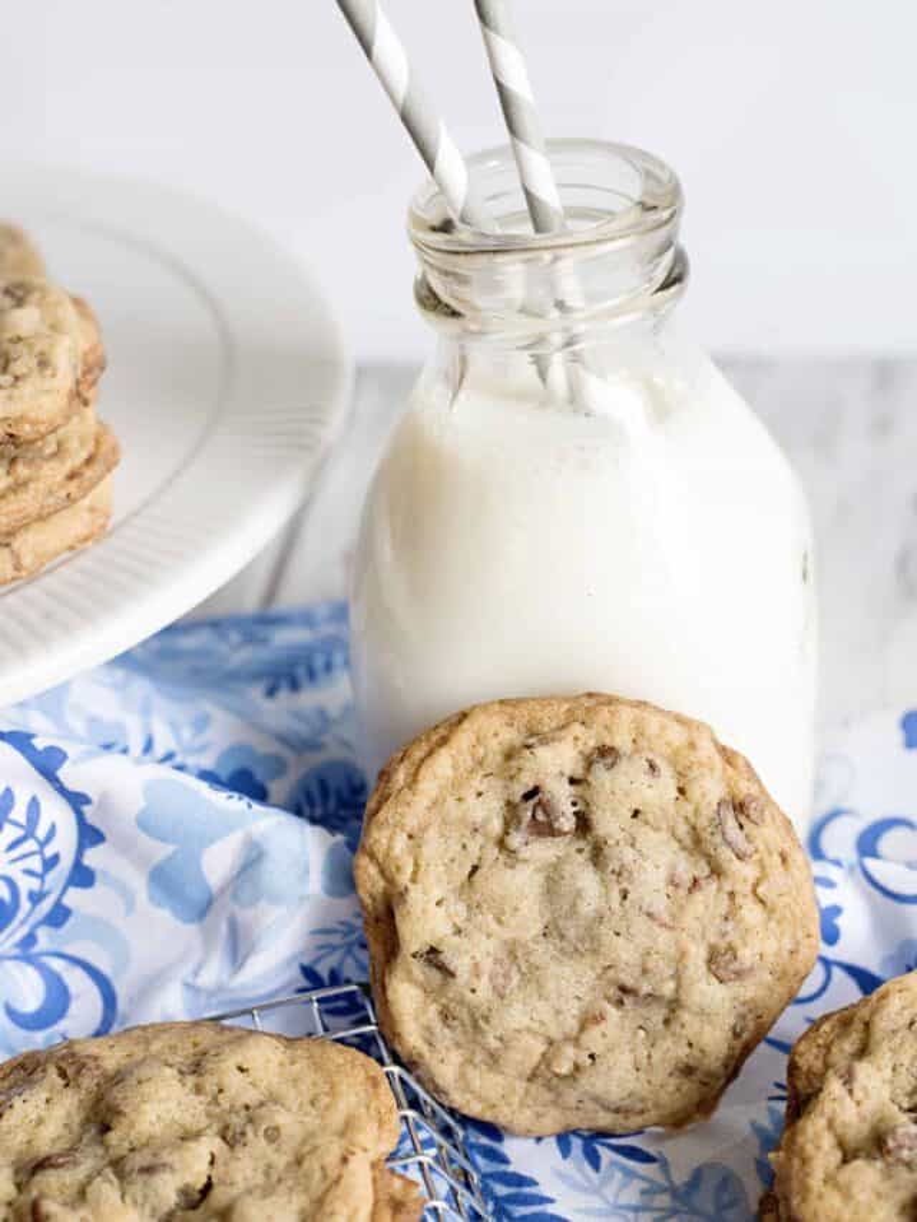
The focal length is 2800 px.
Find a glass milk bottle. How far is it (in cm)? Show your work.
Pixel: (582, 484)
Edge pixels: (502, 152), (800, 823)
Apparent span = √((800 − 502)² + (823 − 152)²) = 734 px
True span ≈ 11.6 cm
Distance from the camera = focal length × true span ÷ apparent span = 2800 × 11.6 ÷ 734 = 44.3 cm
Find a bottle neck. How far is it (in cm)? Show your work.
Pixel: (556, 267)
Edge pixels: (416, 290), (679, 218)
Apparent span = √((679 − 416)² + (290 − 218)²) = 273 px
True span ≈ 4.2 cm
Distance from the camera = focal length × true span ÷ apparent span = 2800 × 4.2 ÷ 273 = 43.1 cm
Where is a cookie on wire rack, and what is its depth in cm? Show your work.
Pixel: (579, 914)
Edge pixels: (368, 820), (785, 1004)
Apparent span = √((785 − 368)² + (1004 − 820)²) = 456 px
True span ≈ 7.1 cm
Distance from the camera = focal length × true span ÷ apparent span = 2800 × 7.1 ÷ 456 = 43.6 cm
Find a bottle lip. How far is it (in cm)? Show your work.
Pixel: (583, 188)
Edge pixels: (409, 222), (678, 185)
Apparent span = √((678 − 409)² + (222 − 185)²) = 272 px
True span ≈ 4.3 cm
Distance from the camera = focal length × true span ÷ apparent span = 2800 × 4.3 ÷ 272 = 44.3 cm
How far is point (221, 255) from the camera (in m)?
0.562
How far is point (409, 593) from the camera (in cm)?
45.3
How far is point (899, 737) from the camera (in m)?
0.522
